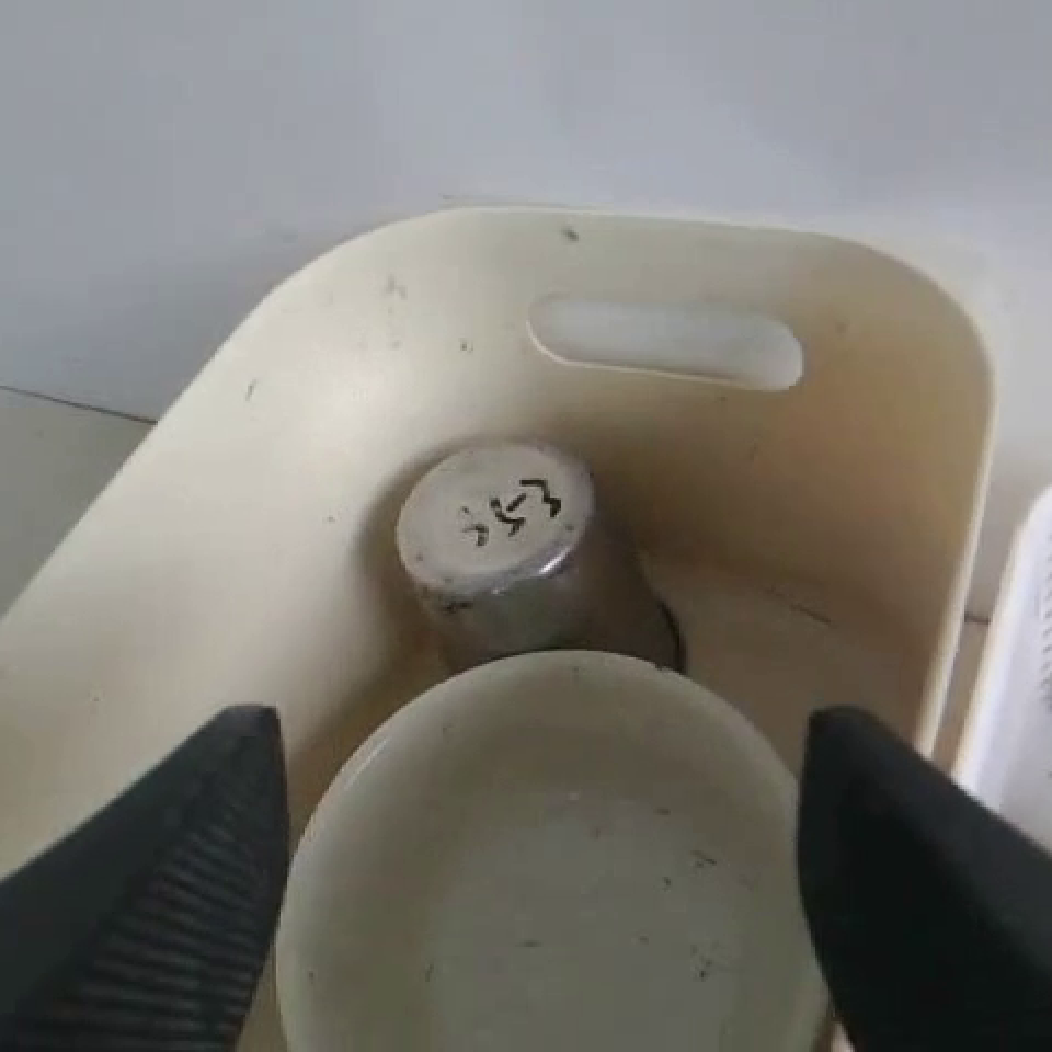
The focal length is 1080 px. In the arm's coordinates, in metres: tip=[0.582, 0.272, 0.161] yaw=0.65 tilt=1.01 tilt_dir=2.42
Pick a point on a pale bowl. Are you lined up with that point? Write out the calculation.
Pale bowl: at (555, 877)
Spot straight below the gripper: (757, 1050)
Offset right in the picture ~ -0.049 m
Offset up in the picture ~ 0.043 m
Picture right, in the arm's axes = (cos(yaw), sin(yaw)) = (cos(0.65), sin(0.65)) = (0.796, 0.605)
Picture up, in the arm's axes = (-sin(yaw), cos(yaw)) = (-0.605, 0.796)
Move = offset right * picture right + offset up * picture up = -0.049 * (0.796, 0.605) + 0.043 * (-0.605, 0.796) = (-0.065, 0.005) m
Goal = tip + move = (0.582, 0.272) + (-0.065, 0.005) = (0.517, 0.277) m
Length of the move = sqrt((-0.065)**2 + 0.005**2) = 0.065 m
Lined up (within 0.02 m)? 0.065 >= 0.02, so no
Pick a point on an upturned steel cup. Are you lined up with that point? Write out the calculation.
Upturned steel cup: at (496, 538)
Spot straight below the gripper: (757, 1050)
Offset right in the picture ~ -0.047 m
Offset up in the picture ~ 0.112 m
Picture right, in the arm's axes = (cos(yaw), sin(yaw)) = (cos(0.65), sin(0.65)) = (0.796, 0.605)
Picture up, in the arm's axes = (-sin(yaw), cos(yaw)) = (-0.605, 0.796)
Move = offset right * picture right + offset up * picture up = -0.047 * (0.796, 0.605) + 0.112 * (-0.605, 0.796) = (-0.105, 0.061) m
Goal = tip + move = (0.582, 0.272) + (-0.105, 0.061) = (0.477, 0.333) m
Length of the move = sqrt((-0.105)**2 + 0.061**2) = 0.121 m
Lined up (within 0.02 m)? 0.121 >= 0.02, so no
